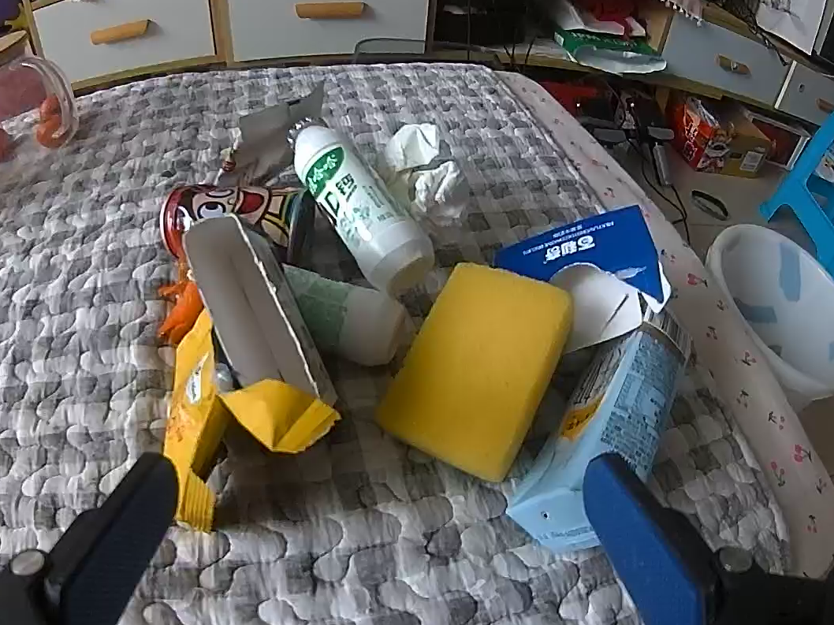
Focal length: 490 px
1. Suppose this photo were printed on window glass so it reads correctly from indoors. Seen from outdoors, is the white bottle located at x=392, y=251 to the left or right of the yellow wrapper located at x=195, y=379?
left
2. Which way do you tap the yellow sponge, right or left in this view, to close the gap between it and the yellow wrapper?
left
